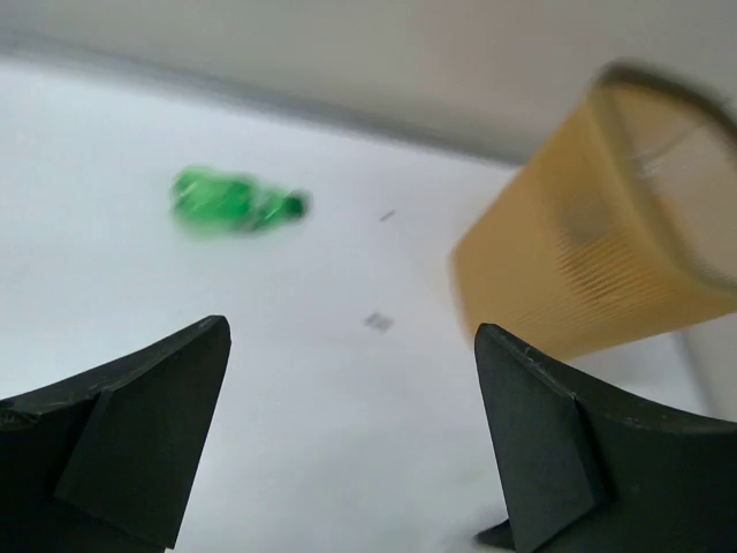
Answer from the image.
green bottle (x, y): (232,203)
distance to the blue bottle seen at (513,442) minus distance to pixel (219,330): No blue bottle in this image
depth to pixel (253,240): 559 millimeters
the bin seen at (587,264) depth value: 412 millimeters
